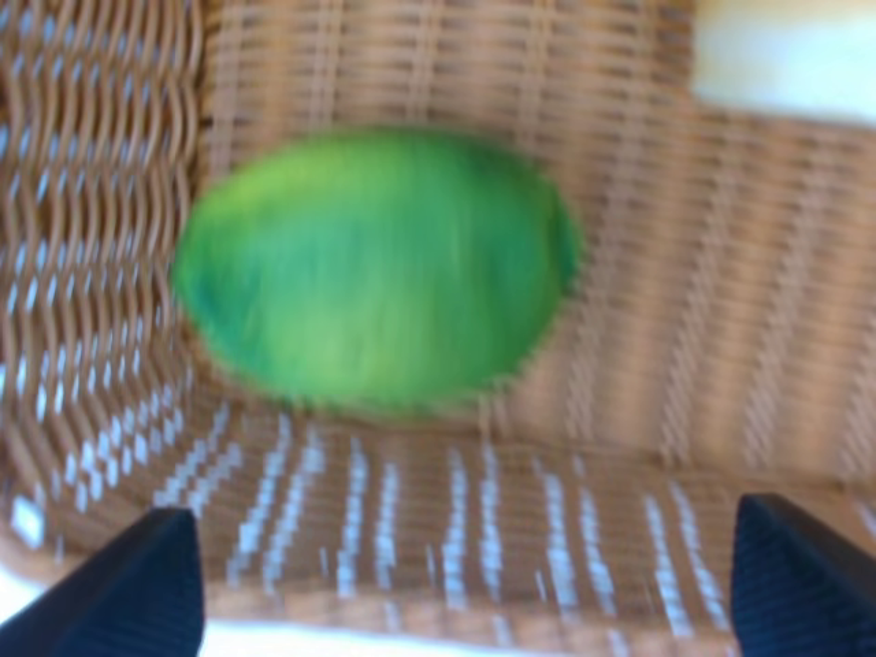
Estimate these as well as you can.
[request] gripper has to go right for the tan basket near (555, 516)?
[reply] yes
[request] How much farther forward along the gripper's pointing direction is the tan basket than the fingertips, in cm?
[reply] 7.2 centimetres in the pointing direction.
